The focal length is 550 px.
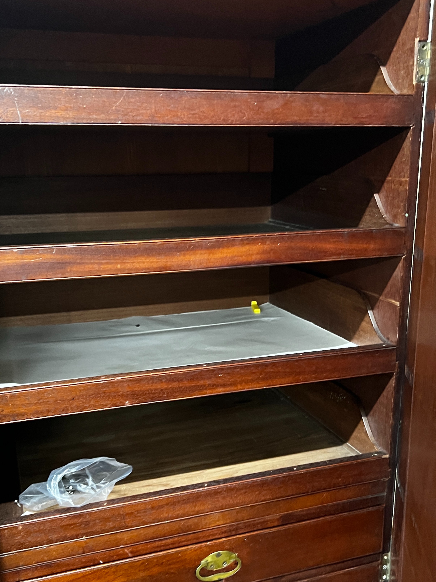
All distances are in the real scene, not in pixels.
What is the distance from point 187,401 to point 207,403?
0.21 feet

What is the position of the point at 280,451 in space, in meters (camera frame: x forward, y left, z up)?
(1.27, -0.14, -0.37)

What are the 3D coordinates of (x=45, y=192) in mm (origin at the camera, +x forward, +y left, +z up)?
(1401, 439, 250)

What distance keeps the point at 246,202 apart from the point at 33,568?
107 cm

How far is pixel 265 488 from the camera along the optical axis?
1.09 metres

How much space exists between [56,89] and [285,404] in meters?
1.05

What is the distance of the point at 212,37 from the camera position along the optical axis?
57.4 inches

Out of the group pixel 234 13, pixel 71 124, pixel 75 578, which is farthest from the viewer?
pixel 234 13

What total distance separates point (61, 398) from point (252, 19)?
3.06 ft

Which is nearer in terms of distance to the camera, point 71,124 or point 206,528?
point 71,124

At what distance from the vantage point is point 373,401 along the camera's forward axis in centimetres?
121

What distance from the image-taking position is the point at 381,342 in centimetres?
116

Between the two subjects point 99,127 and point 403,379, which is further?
point 403,379

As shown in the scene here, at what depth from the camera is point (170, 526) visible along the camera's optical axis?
1.04 metres

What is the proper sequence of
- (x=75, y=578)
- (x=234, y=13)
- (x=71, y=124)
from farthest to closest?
1. (x=234, y=13)
2. (x=75, y=578)
3. (x=71, y=124)

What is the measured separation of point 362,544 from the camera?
1198 millimetres

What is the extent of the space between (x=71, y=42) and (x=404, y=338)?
1.04m

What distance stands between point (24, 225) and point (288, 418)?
33.2 inches

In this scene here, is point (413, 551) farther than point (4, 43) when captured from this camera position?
No

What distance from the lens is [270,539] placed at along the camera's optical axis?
1118 mm

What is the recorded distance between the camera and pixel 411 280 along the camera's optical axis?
1.09m

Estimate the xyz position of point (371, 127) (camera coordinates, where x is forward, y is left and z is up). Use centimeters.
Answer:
(114, -31, 33)

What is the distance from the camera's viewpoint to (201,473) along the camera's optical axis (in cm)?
116
